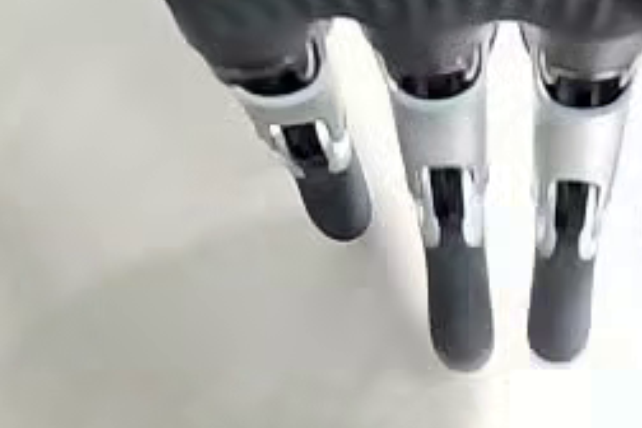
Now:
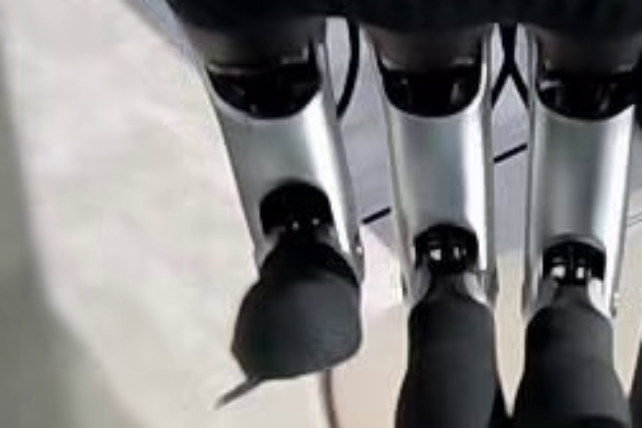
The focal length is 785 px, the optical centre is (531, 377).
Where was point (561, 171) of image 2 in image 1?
moved
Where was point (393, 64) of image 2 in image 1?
on the gripper
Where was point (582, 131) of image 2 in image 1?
on the gripper
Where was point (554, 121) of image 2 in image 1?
on the gripper
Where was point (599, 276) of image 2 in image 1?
on the gripper
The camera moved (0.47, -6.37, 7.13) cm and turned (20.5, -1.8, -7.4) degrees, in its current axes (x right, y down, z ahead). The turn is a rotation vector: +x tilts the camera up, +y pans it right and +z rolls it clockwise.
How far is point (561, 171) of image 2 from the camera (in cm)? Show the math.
Match in image 1: it moved, so can't triangulate
Depth by eye ~ 12.7 cm
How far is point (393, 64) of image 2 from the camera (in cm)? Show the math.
Match in image 1: it moves with the camera, so can't triangulate
Depth by eye ~ 11.3 cm
